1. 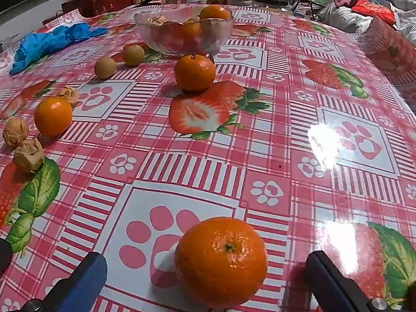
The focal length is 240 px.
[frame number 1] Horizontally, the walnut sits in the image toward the left.
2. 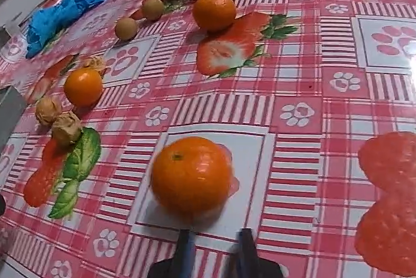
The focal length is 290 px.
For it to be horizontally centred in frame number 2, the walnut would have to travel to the right.
